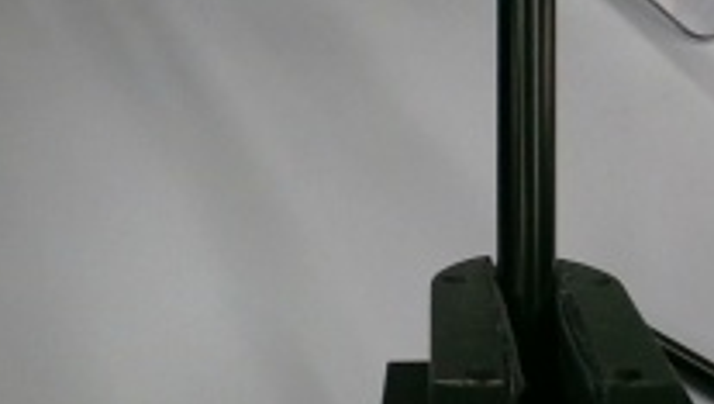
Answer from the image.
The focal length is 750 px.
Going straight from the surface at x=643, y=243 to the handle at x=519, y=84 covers 146 mm.
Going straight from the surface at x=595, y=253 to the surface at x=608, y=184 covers 28 mm.
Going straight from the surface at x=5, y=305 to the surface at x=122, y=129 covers 62 mm.
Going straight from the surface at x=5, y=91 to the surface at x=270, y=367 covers 120 mm.
